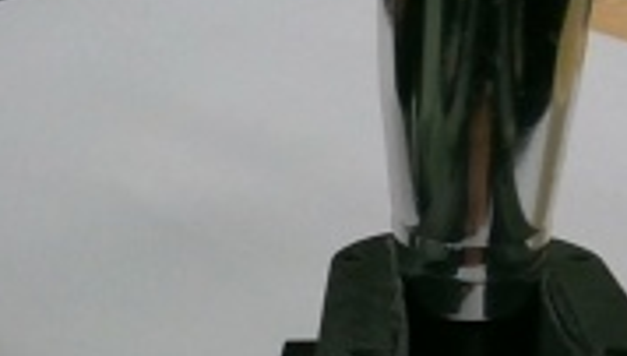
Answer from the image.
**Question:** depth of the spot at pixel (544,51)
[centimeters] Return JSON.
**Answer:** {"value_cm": 6.7}

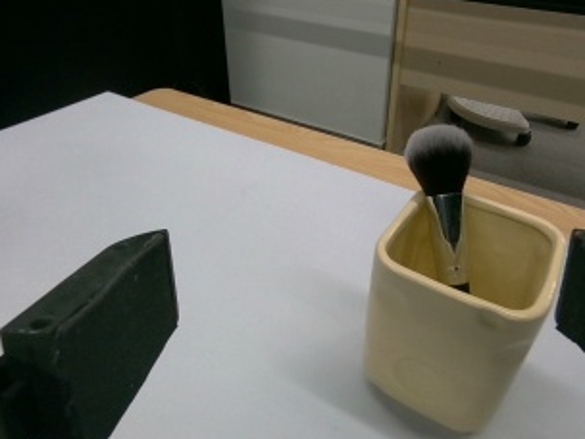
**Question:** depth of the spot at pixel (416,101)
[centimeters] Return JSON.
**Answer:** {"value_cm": 165.2}

